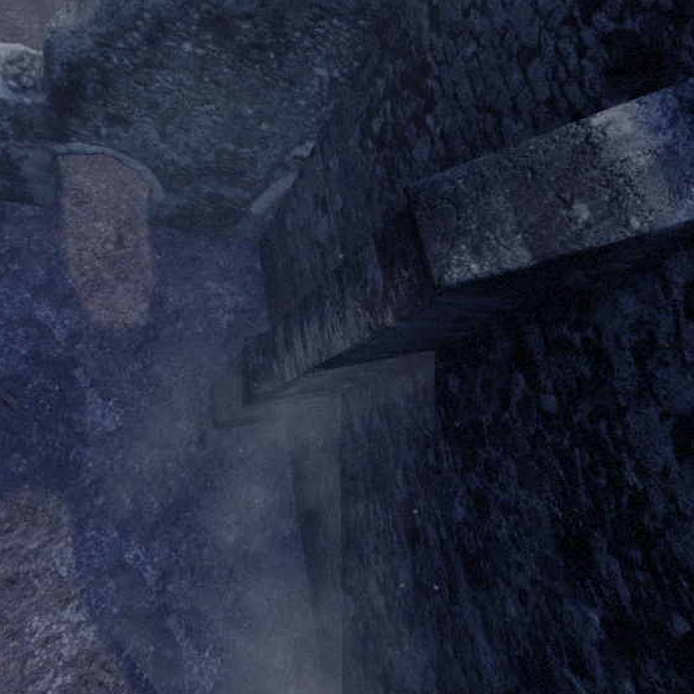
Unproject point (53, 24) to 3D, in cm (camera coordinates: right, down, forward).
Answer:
(-292, -320, 373)

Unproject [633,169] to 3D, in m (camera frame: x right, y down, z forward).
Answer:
(1.35, -0.84, 1.90)

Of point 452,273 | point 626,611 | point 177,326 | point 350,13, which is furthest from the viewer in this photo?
point 177,326

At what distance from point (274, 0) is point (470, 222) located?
3.33m

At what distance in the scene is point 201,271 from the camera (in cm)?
659

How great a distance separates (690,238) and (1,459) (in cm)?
653

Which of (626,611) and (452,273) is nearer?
(452,273)

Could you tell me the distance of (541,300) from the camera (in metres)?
2.55

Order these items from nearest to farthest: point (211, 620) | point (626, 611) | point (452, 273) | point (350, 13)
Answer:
point (452, 273), point (626, 611), point (350, 13), point (211, 620)

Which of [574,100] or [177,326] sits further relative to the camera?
[177,326]

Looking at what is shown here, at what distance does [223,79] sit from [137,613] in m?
6.22

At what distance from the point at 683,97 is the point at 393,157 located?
8.00ft

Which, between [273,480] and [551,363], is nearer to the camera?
[551,363]

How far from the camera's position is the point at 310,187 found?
216 inches

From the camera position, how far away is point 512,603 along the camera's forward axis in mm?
3016

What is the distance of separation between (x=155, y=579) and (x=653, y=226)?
595cm

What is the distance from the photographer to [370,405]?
443cm

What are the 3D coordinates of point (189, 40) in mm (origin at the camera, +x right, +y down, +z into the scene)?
(-1589, -3095, 3844)

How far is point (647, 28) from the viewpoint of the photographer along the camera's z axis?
213 cm

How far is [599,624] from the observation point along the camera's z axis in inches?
99.0

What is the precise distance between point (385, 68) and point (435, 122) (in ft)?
3.67

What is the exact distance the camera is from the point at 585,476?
2534 mm

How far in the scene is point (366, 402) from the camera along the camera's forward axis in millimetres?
4490
